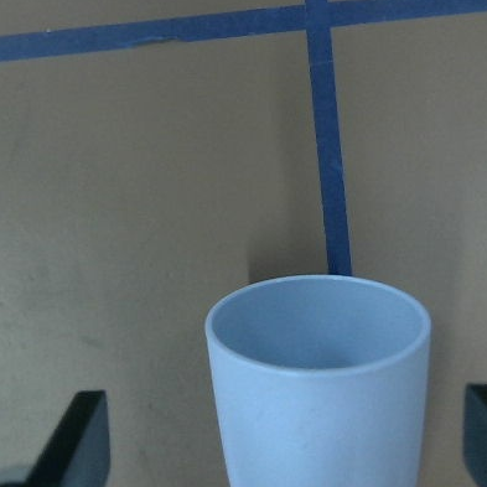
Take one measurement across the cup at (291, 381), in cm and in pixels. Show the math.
Actual size ≈ 7.1 cm
Opposite edges: (213, 381), (425, 381)
Size in the image = 425 − 213 = 212 px
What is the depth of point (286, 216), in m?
0.24
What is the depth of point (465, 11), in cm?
23.3
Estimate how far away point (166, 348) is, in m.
0.24
